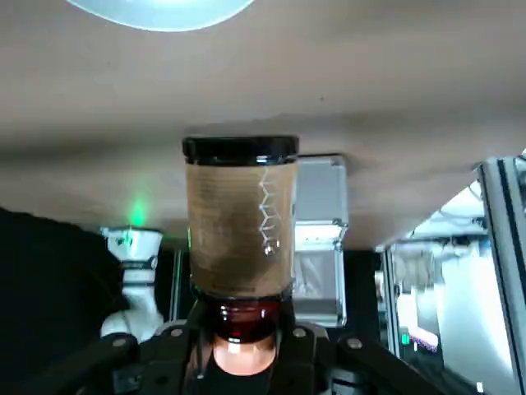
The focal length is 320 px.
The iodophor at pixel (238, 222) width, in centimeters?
Somewhere near 3.8 cm.
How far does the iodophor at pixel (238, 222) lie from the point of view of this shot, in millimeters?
It's roughly 109 mm from the lens.
